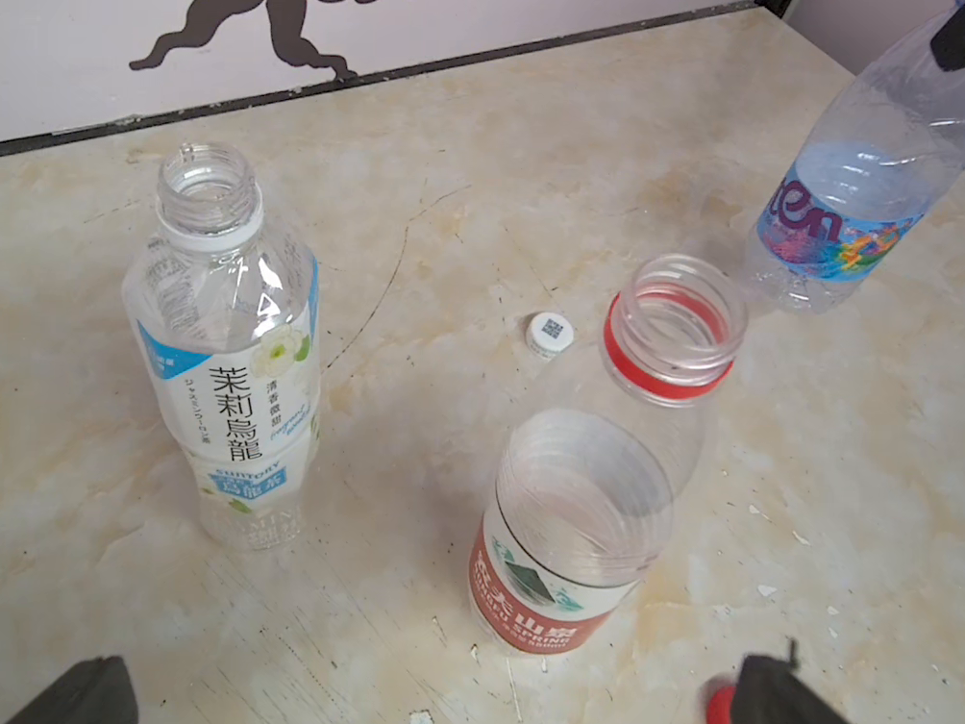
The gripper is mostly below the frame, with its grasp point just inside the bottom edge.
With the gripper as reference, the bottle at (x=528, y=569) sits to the right.
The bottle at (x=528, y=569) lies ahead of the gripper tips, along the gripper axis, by 10.2 centimeters.
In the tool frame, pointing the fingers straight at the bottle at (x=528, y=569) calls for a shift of 3.8 centimeters to the right and 8.1 centimeters down.
